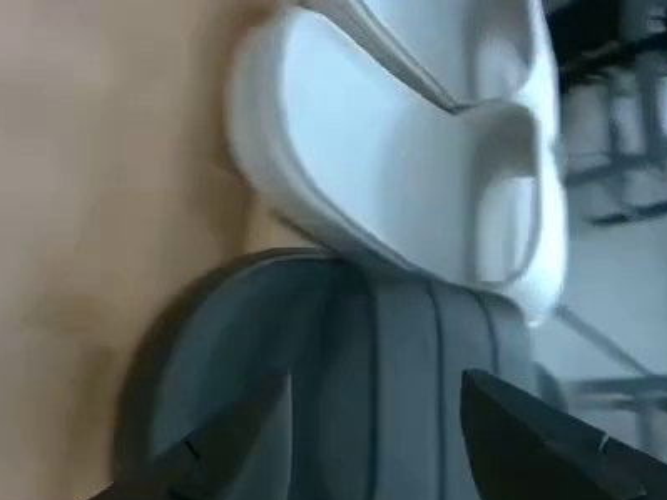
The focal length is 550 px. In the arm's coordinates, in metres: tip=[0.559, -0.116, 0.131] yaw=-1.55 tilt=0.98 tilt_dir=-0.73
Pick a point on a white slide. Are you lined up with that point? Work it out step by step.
White slide: at (410, 151)
Going straight down, the gripper lands at: (118, 418)
Gap right in the image ~ 0.087 m
Gap up in the image ~ 0.116 m
Image right, in the arm's axes = (cos(yaw), sin(yaw)) = (cos(-1.55), sin(-1.55)) = (0.021, -1.000)
Image up, in the arm's axes = (-sin(yaw), cos(yaw)) = (1.000, 0.021)
Move = gap right * image right + gap up * image up = 0.087 * (0.021, -1.000) + 0.116 * (1.000, 0.021) = (0.118, -0.085) m
Goal = tip + move = (0.559, -0.116) + (0.118, -0.085) = (0.677, -0.201) m
Length of the move = sqrt(0.118**2 + (-0.085)**2) = 0.145 m
Lined up (within 0.02 m)? 0.145 >= 0.02, so no
